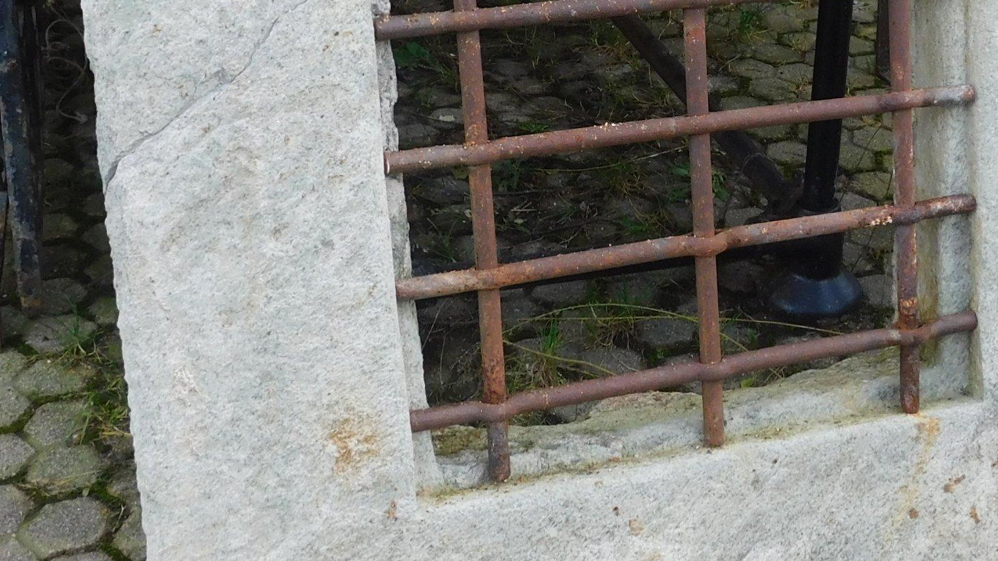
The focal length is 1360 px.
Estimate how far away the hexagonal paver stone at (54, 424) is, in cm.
305.7
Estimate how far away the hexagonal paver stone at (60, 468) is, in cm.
291.6
